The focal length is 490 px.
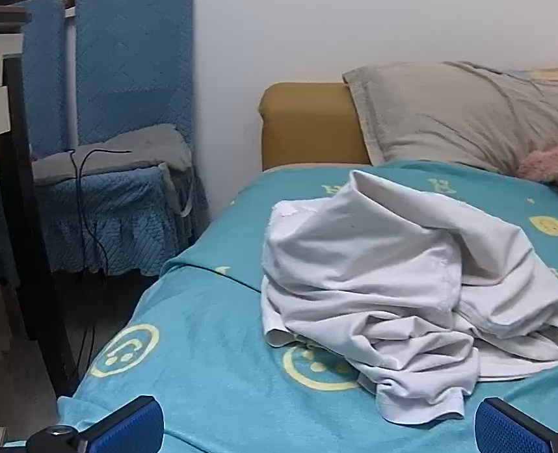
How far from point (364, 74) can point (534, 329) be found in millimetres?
872

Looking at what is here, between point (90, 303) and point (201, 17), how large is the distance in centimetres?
81.5

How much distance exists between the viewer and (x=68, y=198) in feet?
3.138

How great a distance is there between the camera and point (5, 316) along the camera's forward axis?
4.059 ft

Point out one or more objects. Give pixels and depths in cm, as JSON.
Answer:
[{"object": "teal smiley-print sheet", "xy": [224, 398], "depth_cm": 32.1}, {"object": "grey pillow", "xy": [484, 118], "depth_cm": 98.4}, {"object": "mustard padded headboard", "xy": [304, 125], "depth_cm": 112.3}]

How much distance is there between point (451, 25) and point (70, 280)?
1156mm

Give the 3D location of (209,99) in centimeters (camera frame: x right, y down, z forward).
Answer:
(-19.5, -35.4, 130.5)

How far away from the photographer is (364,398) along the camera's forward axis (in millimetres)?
317

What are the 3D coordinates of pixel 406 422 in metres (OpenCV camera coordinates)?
(0.083, 0.127, 0.290)

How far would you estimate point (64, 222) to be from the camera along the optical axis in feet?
3.206

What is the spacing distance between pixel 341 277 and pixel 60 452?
0.291 metres

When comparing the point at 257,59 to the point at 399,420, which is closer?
the point at 399,420

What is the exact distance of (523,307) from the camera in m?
0.343

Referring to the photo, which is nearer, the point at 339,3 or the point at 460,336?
the point at 460,336

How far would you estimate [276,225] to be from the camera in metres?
0.426

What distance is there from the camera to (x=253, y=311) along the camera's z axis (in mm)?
440

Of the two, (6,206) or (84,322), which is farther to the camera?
(84,322)

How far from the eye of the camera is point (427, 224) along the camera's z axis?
35.1cm
